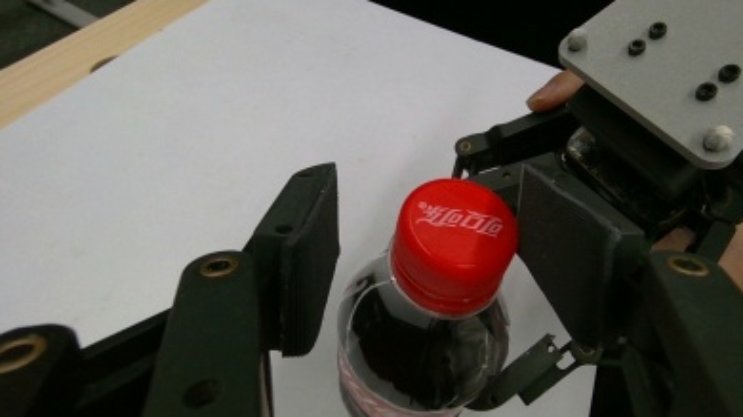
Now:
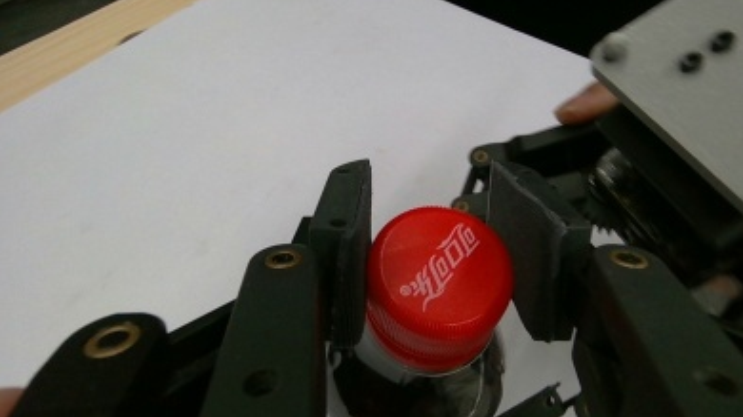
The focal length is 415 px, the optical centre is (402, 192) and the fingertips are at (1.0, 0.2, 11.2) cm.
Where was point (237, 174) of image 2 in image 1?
[226, 189]
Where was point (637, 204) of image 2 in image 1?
[603, 172]
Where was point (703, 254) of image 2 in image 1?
[661, 207]
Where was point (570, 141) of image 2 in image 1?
[542, 126]
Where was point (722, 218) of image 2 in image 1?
[672, 166]
